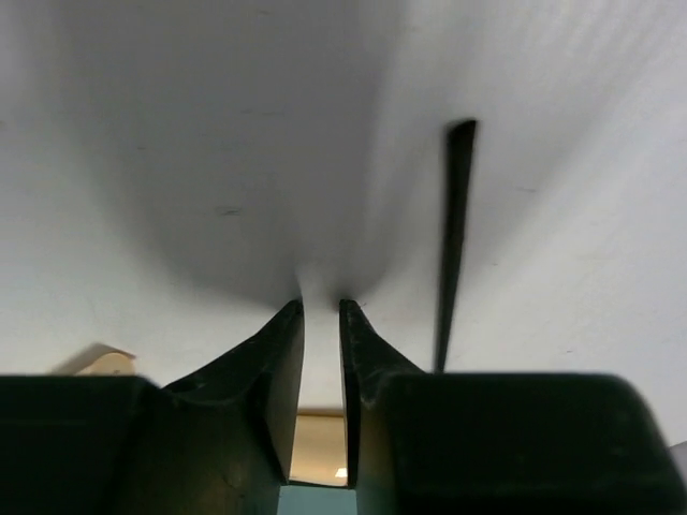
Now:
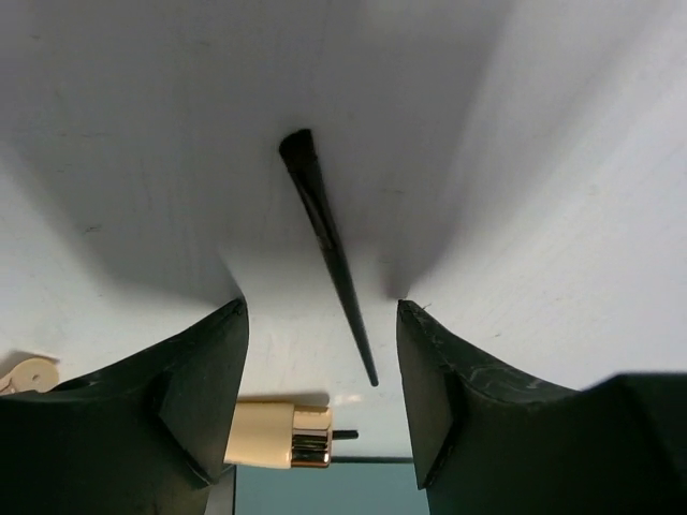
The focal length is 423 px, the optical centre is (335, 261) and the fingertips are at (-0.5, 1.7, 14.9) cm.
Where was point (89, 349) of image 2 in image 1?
[163, 347]
